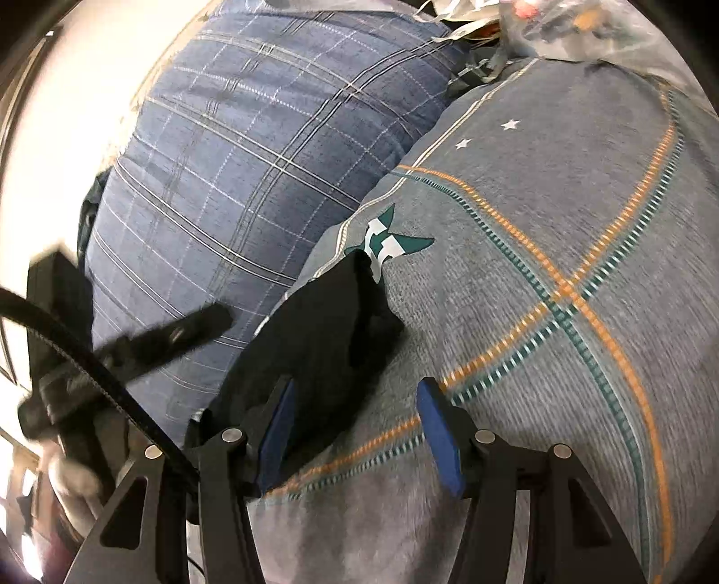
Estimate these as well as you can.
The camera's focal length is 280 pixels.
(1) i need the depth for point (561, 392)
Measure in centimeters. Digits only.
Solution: 7.9
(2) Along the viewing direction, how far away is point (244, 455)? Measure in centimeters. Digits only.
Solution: 7.2
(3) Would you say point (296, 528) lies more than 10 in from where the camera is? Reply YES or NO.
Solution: NO
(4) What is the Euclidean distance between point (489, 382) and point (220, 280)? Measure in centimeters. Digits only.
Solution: 40.2
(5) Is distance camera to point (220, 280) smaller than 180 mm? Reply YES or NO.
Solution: NO
